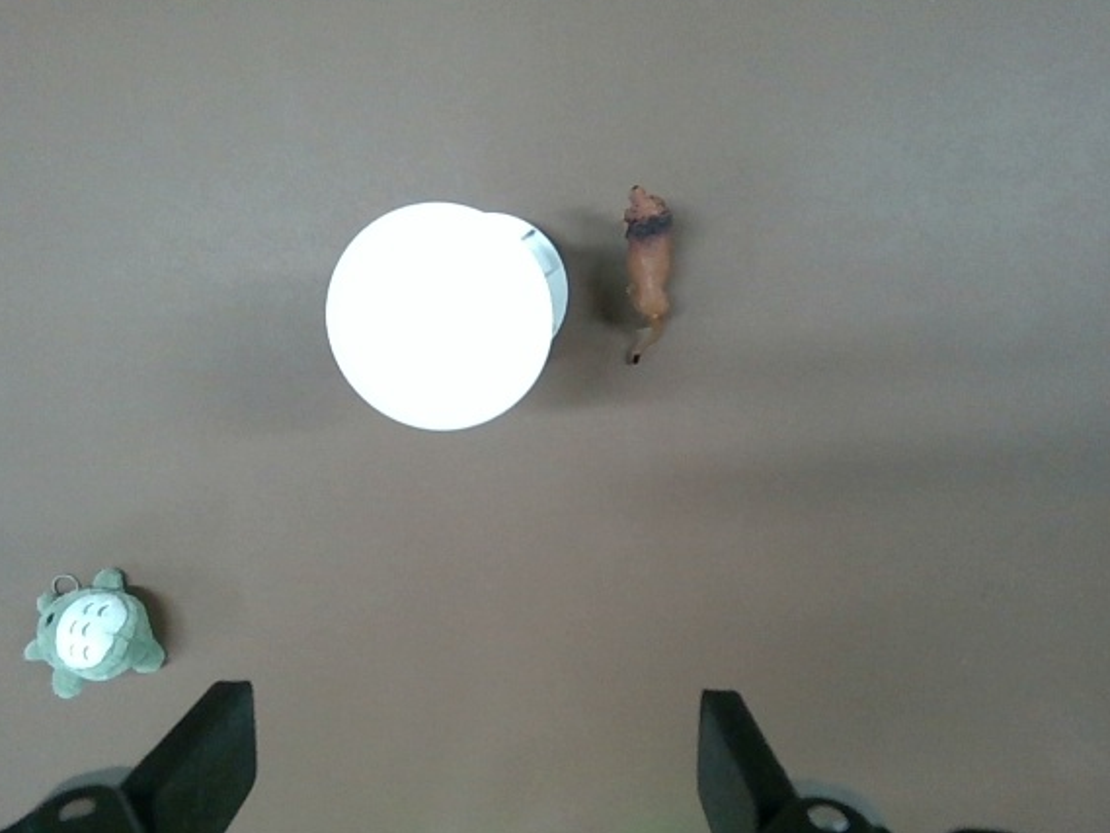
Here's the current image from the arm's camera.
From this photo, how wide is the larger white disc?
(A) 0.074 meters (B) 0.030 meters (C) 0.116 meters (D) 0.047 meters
C

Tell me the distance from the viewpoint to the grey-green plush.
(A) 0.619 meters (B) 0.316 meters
A

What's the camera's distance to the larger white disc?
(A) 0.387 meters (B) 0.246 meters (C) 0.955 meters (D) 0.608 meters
A

